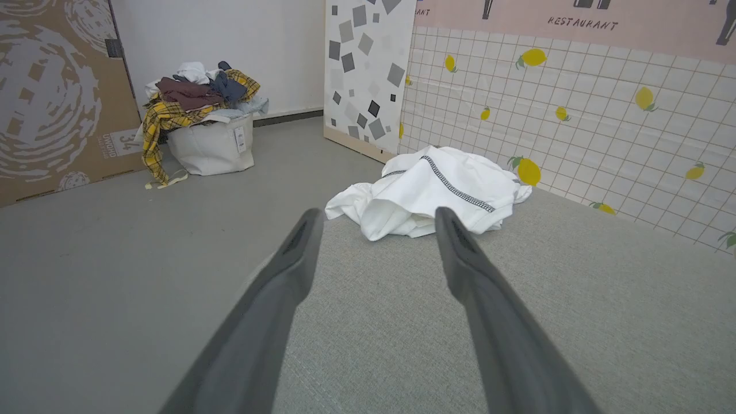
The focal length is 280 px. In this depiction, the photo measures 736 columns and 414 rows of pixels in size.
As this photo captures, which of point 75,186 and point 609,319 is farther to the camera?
point 75,186

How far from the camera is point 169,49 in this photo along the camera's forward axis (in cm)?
135.4

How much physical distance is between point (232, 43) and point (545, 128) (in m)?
1.592

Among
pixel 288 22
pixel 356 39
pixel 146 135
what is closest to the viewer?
pixel 146 135

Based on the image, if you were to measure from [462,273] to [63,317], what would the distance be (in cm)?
101.6

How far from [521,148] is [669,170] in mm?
389

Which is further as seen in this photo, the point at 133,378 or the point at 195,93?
the point at 195,93

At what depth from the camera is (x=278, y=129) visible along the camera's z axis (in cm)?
190.6

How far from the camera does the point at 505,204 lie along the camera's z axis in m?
0.349

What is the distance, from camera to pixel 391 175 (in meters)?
0.381

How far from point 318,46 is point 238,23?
0.515 m

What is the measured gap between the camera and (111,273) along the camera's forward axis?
789 mm

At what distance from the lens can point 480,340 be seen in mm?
68

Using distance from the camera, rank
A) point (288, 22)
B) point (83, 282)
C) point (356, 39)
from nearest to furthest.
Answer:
1. point (83, 282)
2. point (356, 39)
3. point (288, 22)

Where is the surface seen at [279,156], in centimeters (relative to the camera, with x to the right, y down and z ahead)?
(-47.8, -21.8, 153.1)

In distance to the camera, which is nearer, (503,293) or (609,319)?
(503,293)

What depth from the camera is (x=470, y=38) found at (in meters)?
0.960

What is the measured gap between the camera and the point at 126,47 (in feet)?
4.052

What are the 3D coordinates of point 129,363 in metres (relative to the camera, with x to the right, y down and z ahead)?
(-0.520, 0.367, 0.585)

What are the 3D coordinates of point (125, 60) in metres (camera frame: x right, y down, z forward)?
(-0.936, -0.528, 1.046)

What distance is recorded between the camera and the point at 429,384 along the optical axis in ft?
0.716

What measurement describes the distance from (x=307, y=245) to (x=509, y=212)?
32.2 cm

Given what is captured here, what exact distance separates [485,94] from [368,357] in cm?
99.8
